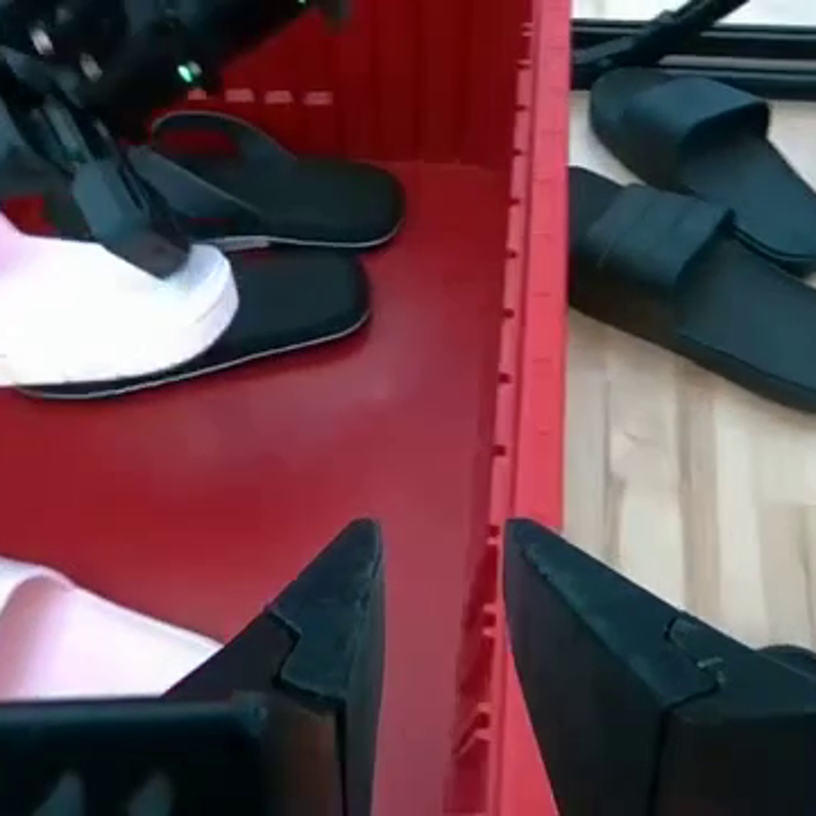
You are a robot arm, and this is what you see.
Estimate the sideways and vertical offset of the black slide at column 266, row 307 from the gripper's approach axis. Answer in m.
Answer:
The gripper should go 0.088 m left and 0.048 m down.
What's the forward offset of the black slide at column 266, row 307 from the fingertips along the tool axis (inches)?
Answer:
16.1 in more.
